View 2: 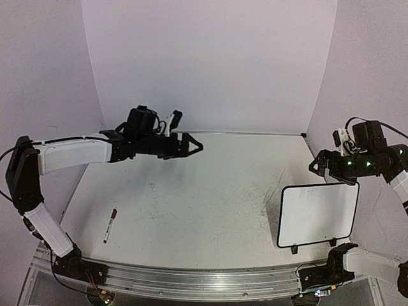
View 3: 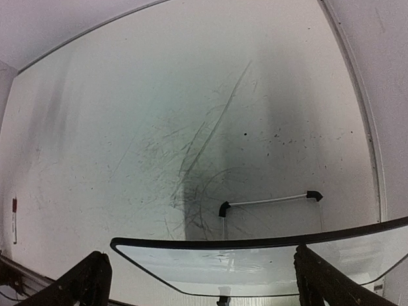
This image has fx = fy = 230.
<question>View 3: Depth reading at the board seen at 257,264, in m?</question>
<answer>roughly 0.166 meters</answer>
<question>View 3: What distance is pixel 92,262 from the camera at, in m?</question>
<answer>roughly 0.079 meters</answer>
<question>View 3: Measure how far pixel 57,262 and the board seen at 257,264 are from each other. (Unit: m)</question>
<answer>roughly 0.503 meters</answer>
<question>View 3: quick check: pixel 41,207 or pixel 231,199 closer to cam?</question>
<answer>pixel 231,199</answer>
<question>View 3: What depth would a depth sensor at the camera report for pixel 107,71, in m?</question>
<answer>roughly 0.485 meters</answer>
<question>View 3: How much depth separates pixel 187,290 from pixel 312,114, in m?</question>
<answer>roughly 0.060 meters</answer>
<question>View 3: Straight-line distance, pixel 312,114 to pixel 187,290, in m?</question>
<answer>roughly 0.332 meters</answer>
